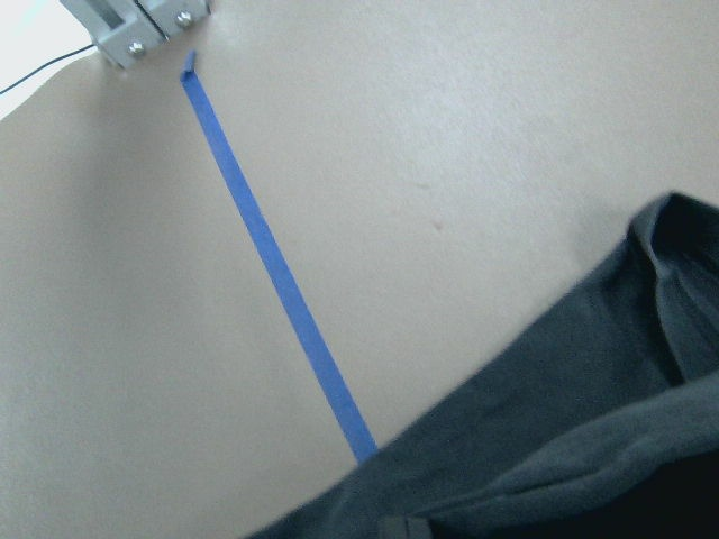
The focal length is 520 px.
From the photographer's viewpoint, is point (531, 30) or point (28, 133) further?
point (28, 133)

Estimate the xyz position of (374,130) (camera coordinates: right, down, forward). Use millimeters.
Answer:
(7, -67, 255)

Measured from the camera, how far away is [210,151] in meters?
0.277

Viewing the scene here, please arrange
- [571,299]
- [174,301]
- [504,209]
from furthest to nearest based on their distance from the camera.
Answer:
[174,301], [504,209], [571,299]

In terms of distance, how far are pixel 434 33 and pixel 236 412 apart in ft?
0.684

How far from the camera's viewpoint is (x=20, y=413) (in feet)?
0.830

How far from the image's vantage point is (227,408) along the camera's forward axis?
0.227 m

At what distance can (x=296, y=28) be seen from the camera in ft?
0.950

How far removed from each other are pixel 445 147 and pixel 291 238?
0.275ft

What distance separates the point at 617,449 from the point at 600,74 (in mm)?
163

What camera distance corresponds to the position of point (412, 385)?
0.210 m

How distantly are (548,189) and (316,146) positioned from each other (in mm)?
113

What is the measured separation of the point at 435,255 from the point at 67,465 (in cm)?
19.2

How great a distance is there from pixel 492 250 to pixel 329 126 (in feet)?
0.345

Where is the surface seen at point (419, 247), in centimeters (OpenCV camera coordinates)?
(2.6, -0.9, 22.9)

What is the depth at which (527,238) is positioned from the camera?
21.9 cm

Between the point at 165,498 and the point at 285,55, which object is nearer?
the point at 165,498

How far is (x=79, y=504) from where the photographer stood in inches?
9.03

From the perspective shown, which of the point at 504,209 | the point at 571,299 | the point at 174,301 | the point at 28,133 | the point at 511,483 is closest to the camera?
the point at 511,483

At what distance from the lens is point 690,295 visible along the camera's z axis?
186 millimetres

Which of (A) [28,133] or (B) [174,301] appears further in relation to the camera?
(A) [28,133]

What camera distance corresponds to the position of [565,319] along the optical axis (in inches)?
7.90

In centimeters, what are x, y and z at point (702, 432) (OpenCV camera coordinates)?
(10.9, 5.3, 16.5)
